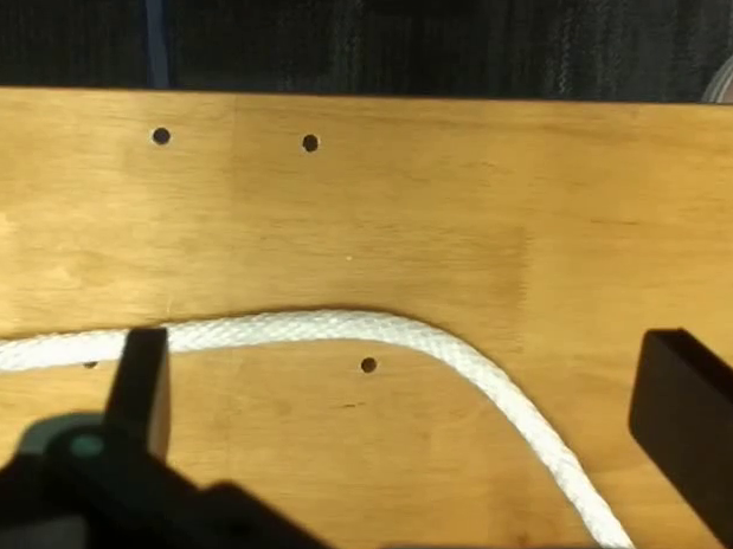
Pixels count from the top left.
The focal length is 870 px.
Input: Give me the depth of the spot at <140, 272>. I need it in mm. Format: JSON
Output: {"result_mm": 469}
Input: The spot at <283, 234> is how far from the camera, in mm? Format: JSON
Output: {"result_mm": 479}
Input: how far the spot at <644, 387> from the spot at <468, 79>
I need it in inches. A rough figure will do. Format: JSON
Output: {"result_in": 45}
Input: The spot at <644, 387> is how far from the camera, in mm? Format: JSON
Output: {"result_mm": 168}
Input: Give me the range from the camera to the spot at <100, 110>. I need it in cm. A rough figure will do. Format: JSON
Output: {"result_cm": 45}
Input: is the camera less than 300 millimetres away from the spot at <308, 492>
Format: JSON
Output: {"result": false}
